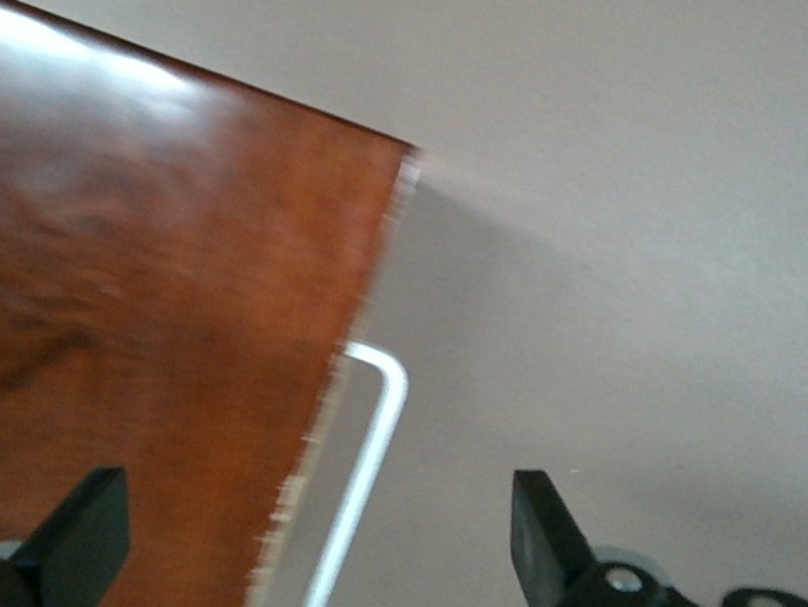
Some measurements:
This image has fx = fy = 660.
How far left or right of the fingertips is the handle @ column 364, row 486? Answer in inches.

right 0.5 in

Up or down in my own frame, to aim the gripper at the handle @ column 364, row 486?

down

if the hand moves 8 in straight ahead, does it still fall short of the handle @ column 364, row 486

yes

